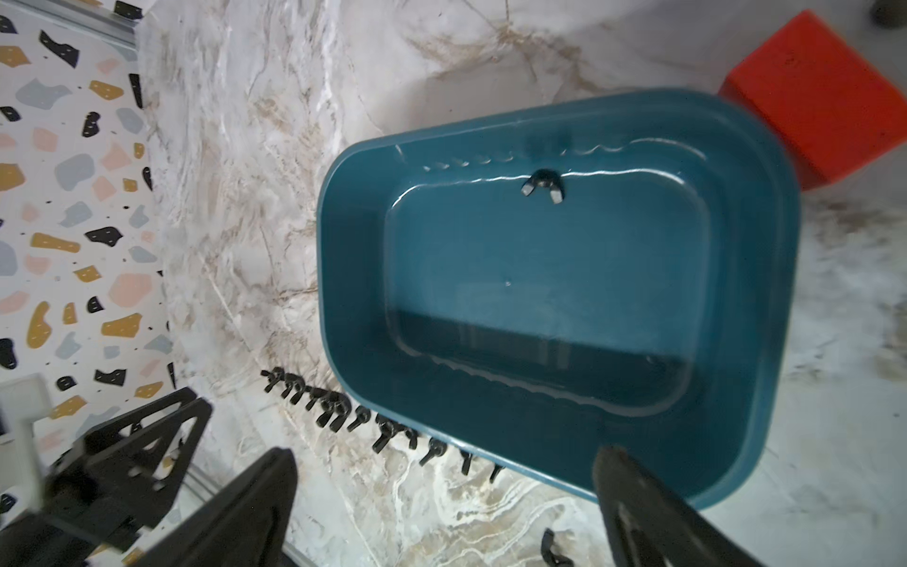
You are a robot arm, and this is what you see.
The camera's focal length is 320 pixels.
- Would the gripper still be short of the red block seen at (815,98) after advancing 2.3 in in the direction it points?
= Yes
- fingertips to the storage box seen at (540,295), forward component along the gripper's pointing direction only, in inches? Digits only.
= 4.8
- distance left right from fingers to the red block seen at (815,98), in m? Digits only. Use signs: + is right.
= 0.140
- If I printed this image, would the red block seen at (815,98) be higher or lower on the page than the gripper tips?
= Higher
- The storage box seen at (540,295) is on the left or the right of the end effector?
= right
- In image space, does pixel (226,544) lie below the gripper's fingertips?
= Yes
